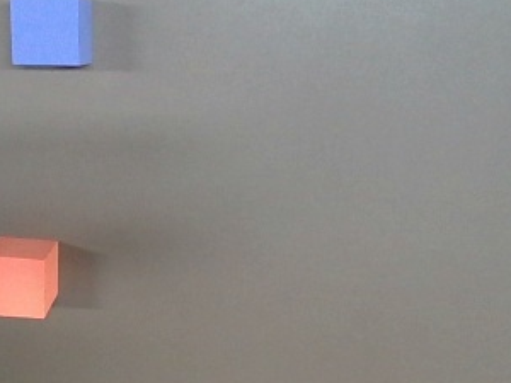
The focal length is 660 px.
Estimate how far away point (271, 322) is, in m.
0.681
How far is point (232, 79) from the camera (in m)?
0.627
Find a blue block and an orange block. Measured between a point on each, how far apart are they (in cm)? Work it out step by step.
Blue block: pixel (48, 24), depth ≈ 56.8 cm
Orange block: pixel (19, 268), depth ≈ 62.1 cm
Offset across the image ≈ 22.0 cm
Depth offset = 62.1 - 56.8 = 5.3 cm
Total distance = √(offset across the image² + depth offset²) = √(22.0² + 5.3²) = 22.6 cm
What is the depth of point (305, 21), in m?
0.611
